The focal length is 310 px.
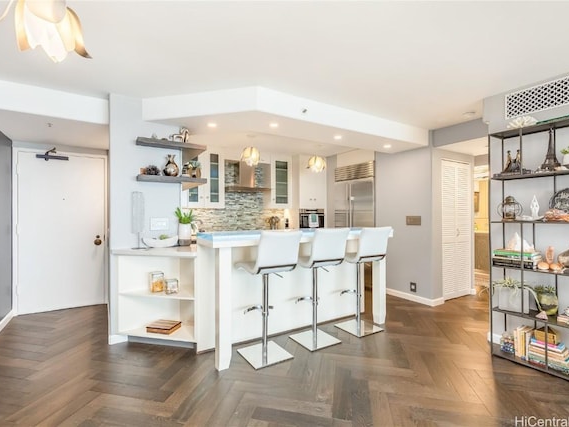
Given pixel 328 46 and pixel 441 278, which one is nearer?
pixel 328 46

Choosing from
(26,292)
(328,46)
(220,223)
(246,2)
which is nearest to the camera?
(246,2)

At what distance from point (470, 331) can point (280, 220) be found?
11.3 ft

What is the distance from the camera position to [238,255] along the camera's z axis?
2.94 meters

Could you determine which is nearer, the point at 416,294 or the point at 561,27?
the point at 561,27

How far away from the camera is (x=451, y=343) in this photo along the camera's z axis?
2.98 metres

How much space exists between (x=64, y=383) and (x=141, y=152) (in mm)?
2076

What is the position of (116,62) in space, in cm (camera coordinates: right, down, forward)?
(-131, -117, 235)

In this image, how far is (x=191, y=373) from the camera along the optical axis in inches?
93.6

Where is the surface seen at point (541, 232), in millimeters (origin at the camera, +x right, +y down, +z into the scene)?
(2235, 166, 2726)

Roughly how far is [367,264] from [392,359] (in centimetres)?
231

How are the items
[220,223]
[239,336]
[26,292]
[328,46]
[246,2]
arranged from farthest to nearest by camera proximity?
[220,223] → [26,292] → [239,336] → [328,46] → [246,2]

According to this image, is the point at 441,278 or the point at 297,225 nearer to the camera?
the point at 441,278

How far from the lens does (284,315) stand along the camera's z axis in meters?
3.20

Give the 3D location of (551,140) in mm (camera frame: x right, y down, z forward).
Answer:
(2166, -593, 2545)

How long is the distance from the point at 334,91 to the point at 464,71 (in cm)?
107

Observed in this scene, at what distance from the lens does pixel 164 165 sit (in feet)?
10.7

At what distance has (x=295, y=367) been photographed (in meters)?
2.49

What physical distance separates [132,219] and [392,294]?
147 inches

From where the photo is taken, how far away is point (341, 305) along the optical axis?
3639 mm

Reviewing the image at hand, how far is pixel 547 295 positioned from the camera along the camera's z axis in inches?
100

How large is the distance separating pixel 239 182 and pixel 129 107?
2365 mm

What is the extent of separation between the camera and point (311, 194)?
5.81 metres
